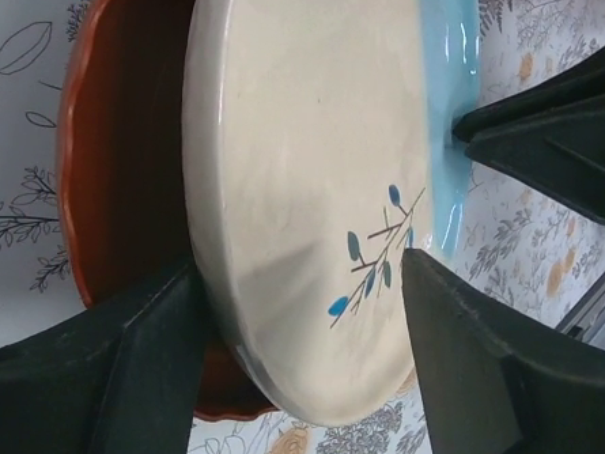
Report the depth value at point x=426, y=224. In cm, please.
I'd estimate 25.1 cm.
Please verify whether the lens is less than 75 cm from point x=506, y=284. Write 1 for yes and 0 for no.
1
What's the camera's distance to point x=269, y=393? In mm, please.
Around 152 mm.
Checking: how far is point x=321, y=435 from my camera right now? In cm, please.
Estimated at 29.3 cm.
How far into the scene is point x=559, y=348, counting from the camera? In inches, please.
It's 3.1 in away.
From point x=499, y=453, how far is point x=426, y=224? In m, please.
Roughly 0.182 m in a straight line.
